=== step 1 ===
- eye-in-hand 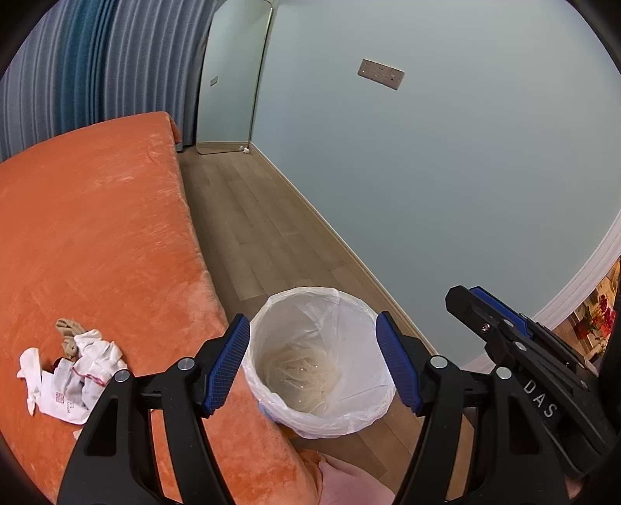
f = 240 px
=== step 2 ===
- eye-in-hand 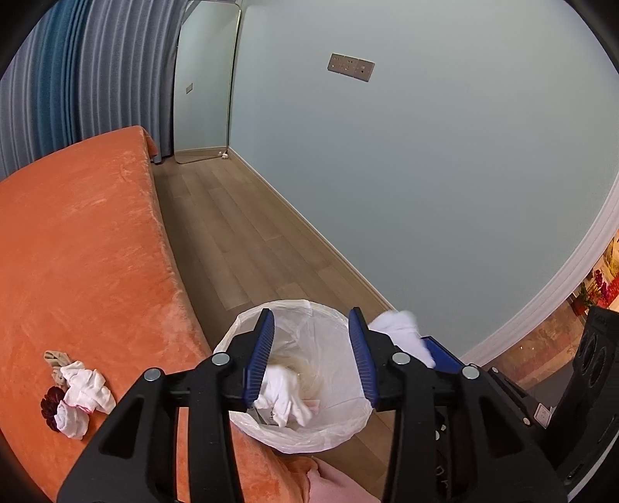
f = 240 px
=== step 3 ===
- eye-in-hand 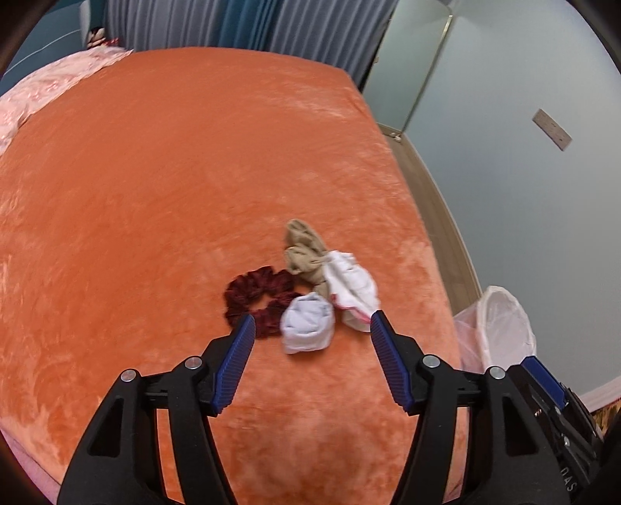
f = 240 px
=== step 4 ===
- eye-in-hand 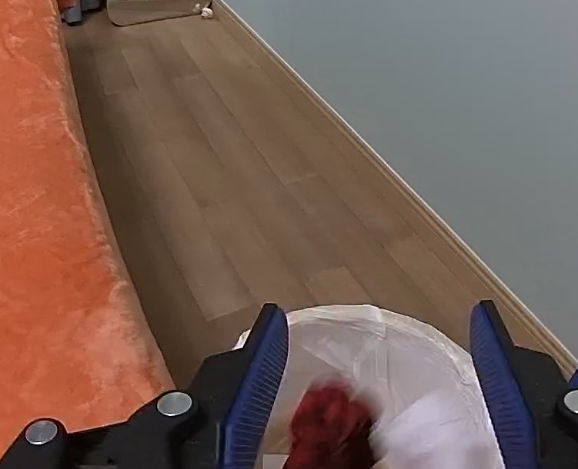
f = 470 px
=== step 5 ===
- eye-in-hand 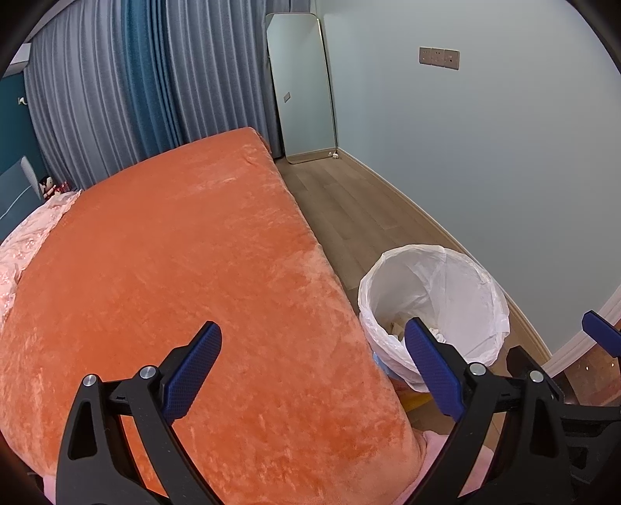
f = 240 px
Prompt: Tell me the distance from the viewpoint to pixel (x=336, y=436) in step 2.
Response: ~0.248 meters

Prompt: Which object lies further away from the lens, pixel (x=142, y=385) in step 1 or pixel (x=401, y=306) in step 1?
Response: pixel (x=401, y=306) in step 1

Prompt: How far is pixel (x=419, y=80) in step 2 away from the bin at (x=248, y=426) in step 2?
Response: ~1.016 meters

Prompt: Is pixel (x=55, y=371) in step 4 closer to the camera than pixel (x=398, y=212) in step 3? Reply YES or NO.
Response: YES

